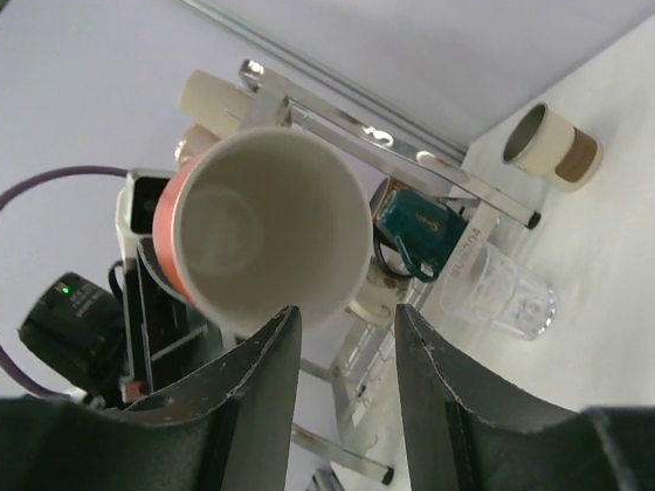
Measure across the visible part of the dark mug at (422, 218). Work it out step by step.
Actual size ≈ 8.4 cm
Endpoints: (400, 252), (435, 200)
Size in the image = √((435 - 400)² + (252 - 200)²) = 63 px
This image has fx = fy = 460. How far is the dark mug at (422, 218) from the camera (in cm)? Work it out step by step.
Distance = focal length × actual size / size in the image = 460 × 8.4 / 63 = 61.3 cm
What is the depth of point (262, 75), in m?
0.56
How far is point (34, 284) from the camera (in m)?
0.82
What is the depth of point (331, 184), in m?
0.20
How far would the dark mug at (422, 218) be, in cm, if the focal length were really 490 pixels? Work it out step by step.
Distance = focal length × actual size / size in the image = 490 × 8.4 / 63 = 65.3 cm
